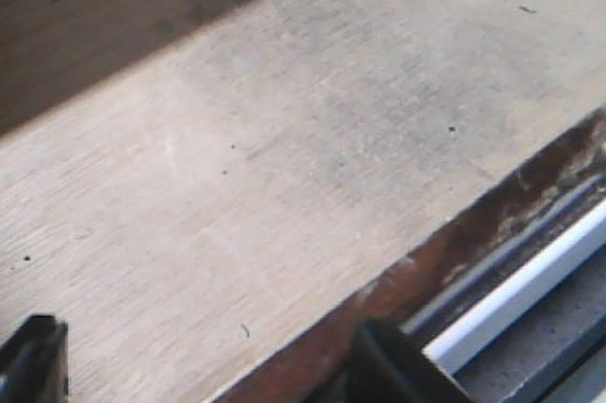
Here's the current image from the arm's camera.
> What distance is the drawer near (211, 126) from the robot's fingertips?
approx 15.2 cm
